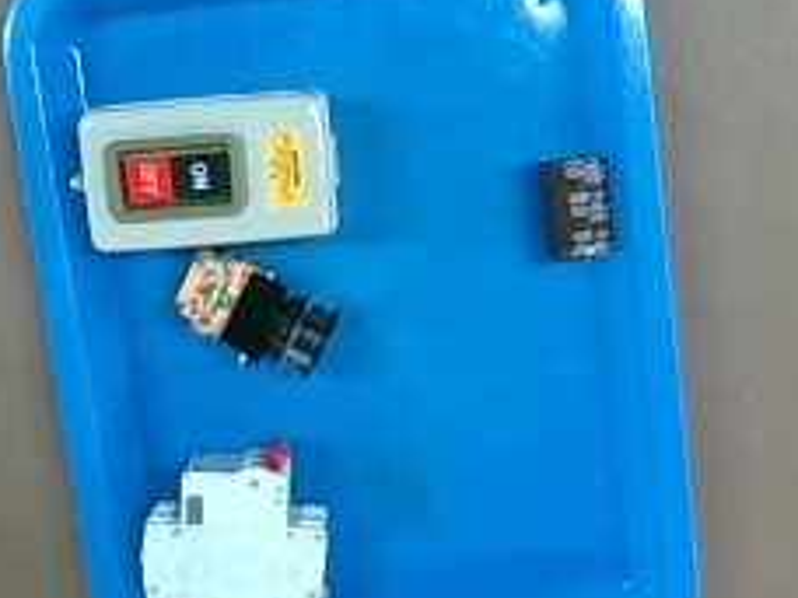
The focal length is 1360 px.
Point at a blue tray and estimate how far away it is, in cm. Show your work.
Position in the image: (484, 431)
Edge pixels: (53, 349), (667, 272)
Size in the image = sqrt((667 - 53)**2 + (349 - 272)**2) = 619 px
True size ~ 26.2 cm
Depth = focal length * true size / size in the image = 1360 * 26.2 / 619 = 57.6 cm
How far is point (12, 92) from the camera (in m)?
0.555
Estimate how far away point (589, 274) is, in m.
0.600
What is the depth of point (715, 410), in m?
0.612
